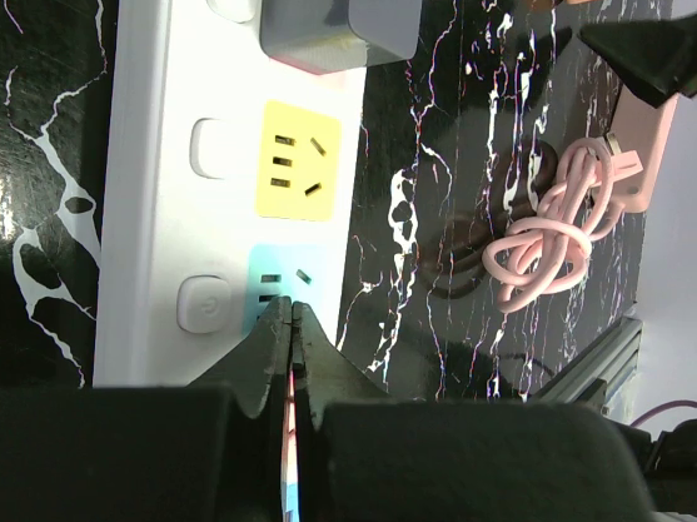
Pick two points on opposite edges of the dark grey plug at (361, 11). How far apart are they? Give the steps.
Physical size ~ 4.2 cm
Edges: (263, 11), (421, 11)
Size in the image = 421 - 263 = 158 px
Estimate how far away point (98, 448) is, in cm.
3.2
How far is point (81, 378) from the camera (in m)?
0.143
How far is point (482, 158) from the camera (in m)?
0.299
